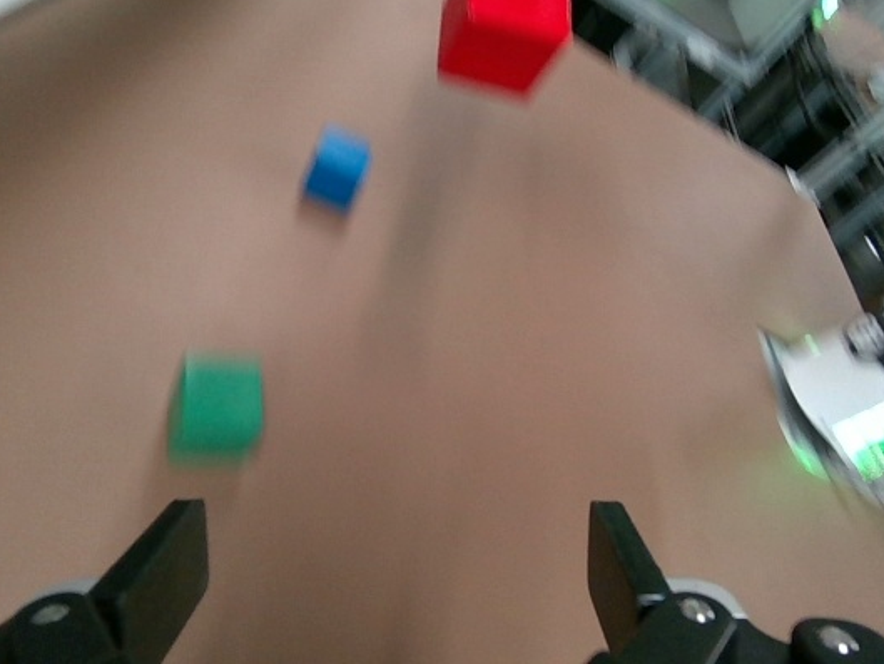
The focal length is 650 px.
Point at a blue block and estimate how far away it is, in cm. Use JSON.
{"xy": [341, 158], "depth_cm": 58.7}
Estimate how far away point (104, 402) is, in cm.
42.2
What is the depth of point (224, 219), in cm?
56.6
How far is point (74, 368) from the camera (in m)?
0.426
